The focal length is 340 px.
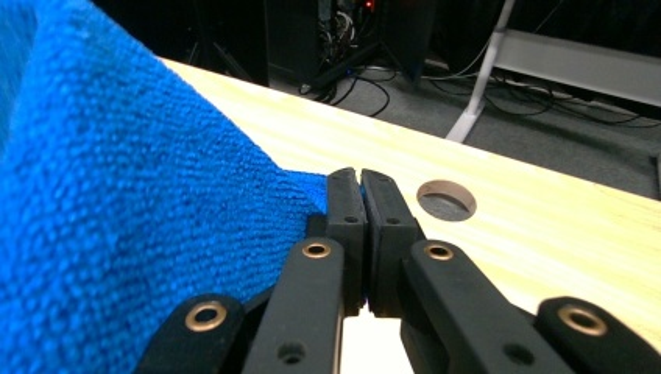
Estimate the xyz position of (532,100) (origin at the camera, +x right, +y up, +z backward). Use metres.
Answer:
(0.986, 0.420, -1.640)

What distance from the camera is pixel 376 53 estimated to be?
6.262 ft

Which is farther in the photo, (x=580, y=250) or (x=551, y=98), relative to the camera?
(x=551, y=98)

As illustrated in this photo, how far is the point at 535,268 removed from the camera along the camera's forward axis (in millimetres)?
239

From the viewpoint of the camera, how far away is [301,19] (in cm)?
136.7

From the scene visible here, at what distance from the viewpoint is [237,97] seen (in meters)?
0.412

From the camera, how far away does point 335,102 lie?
1630 mm

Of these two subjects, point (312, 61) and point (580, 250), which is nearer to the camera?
point (580, 250)

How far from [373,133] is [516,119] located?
1434mm

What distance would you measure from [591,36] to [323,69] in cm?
115.5

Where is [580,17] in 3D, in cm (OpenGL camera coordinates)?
(104.9, 70.7, -140.6)

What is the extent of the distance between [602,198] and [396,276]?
0.988 feet

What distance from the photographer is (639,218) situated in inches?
10.69

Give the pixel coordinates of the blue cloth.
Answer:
[117,217]

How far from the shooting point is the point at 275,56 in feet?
5.027

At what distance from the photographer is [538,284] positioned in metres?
0.230

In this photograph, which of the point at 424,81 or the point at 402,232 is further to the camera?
the point at 424,81

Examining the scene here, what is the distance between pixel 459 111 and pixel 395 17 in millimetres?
550
